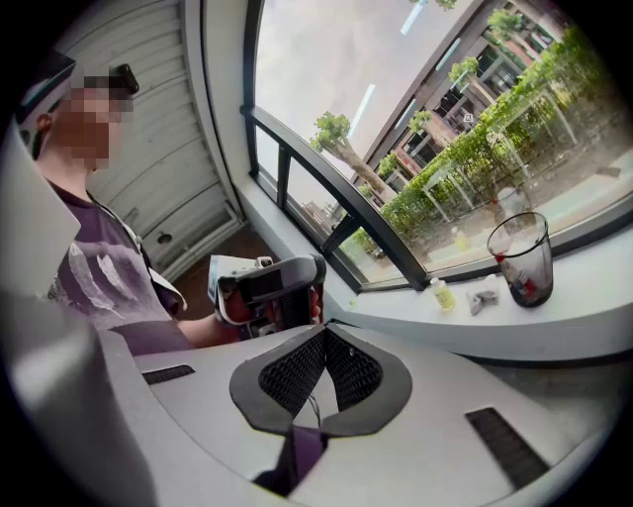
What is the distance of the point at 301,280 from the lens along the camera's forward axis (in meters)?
0.124

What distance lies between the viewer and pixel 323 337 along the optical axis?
96 mm

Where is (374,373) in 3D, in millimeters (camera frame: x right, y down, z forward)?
(27, 60, 59)

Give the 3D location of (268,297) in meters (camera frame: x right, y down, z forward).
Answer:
(-0.050, 0.044, 0.136)

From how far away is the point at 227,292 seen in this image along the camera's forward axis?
15.2 centimetres

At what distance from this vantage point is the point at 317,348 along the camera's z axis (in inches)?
3.65

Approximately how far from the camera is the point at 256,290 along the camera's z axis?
0.139 meters

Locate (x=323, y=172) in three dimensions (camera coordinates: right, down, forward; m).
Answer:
(0.019, -0.431, 0.756)

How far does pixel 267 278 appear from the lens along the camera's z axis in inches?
5.35

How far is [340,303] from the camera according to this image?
128.4cm

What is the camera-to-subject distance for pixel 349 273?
137.8 cm

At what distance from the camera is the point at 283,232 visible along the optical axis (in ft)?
4.488
